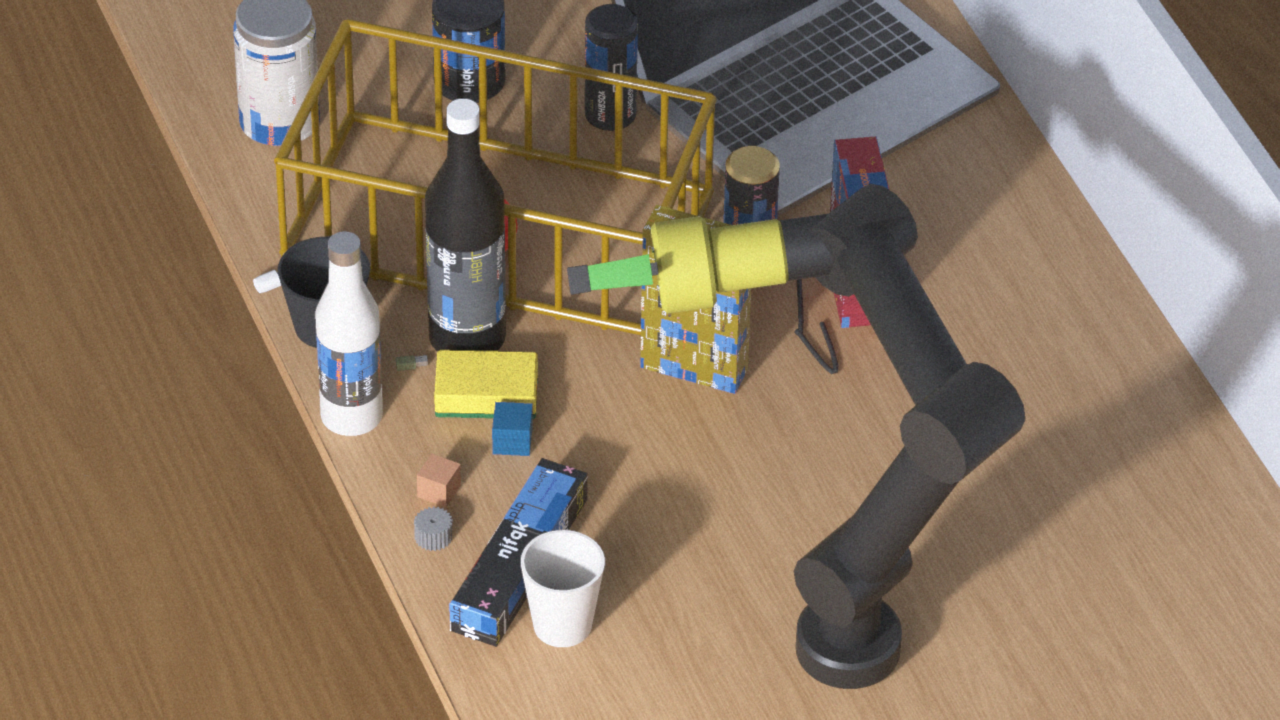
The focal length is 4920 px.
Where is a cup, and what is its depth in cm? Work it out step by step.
Position in the image: (562, 585)
Endpoints: (556, 531), (578, 643)
Size in pixels = sqrt((578 - 556)^2 + (643 - 531)^2) = 114 px
Real size ≈ 10.6 cm
Distance from the camera = focal length * real size / size in pixels = 4920 * 10.6 / 114 = 457.5 cm
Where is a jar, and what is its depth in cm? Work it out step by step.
Position in the image: (273, 66)
Endpoints: (236, 74), (317, 70)
Size in pixels = sqrt((317 - 236)^2 + (74 - 70)^2) = 81 px
Real size ≈ 8.1 cm
Distance from the camera = focal length * real size / size in pixels = 4920 * 8.1 / 81 = 492.0 cm
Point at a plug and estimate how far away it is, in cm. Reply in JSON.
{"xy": [267, 281], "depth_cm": 485.8}
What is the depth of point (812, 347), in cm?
481.4
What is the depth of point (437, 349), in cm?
480.9
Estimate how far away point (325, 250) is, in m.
4.815
